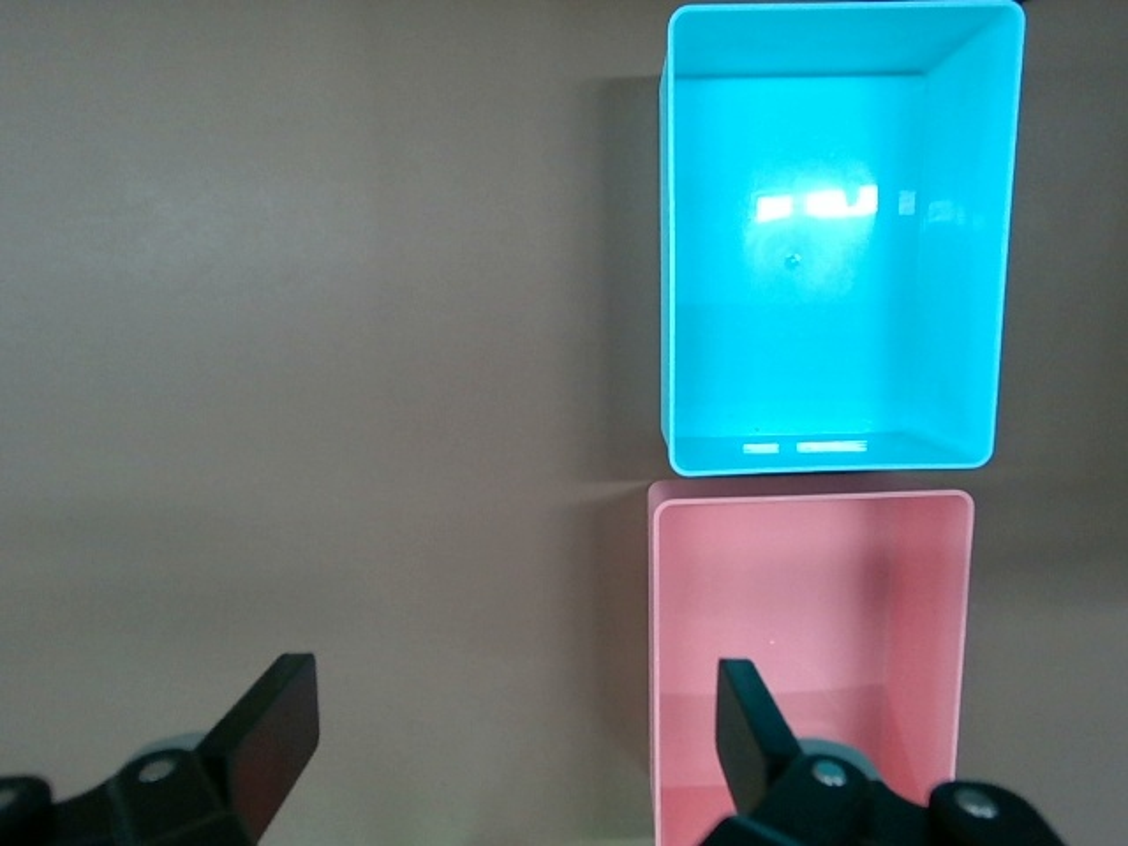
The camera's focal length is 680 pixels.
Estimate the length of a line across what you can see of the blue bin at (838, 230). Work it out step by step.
Real span ≈ 24.4 cm
Edge pixels: (661, 238), (1009, 238)
Span in the image = 1009 − 661 = 348 px
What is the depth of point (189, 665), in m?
0.61
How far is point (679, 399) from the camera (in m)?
0.59
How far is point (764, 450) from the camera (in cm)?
56.4
